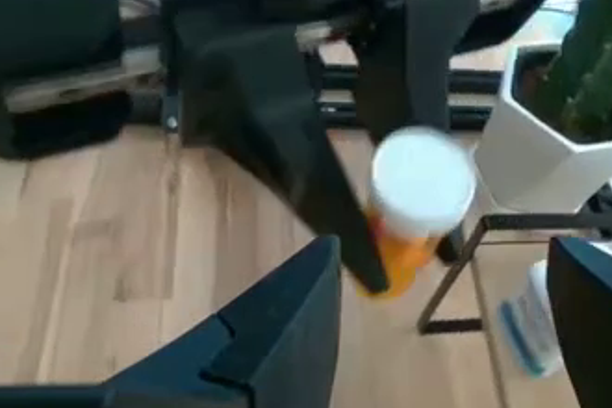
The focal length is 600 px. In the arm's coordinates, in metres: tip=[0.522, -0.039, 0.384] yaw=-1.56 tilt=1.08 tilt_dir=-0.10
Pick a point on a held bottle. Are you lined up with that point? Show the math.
Held bottle: at (408, 201)
Going straight down, the gripper lands: below the image
Error right in the image ≈ -0.004 m
Error up in the image ≈ 0.025 m
Image right, in the arm's axes = (cos(yaw), sin(yaw)) = (cos(-1.56), sin(-1.56)) = (0.011, -1.000)
Image up, in the arm's axes = (-sin(yaw), cos(yaw)) = (1.000, 0.011)
Move = error right × image right + error up × image up = -0.004 × (0.011, -1.000) + 0.025 × (1.000, 0.011) = (0.025, 0.004) m
Target = tip + move = (0.522, -0.039) + (0.025, 0.004) = (0.547, -0.035) m
Distance to move = √(0.025² + 0.004²) = 0.025 m
Lined up (within 0.02 m)? 0.025 ≥ 0.02, so no
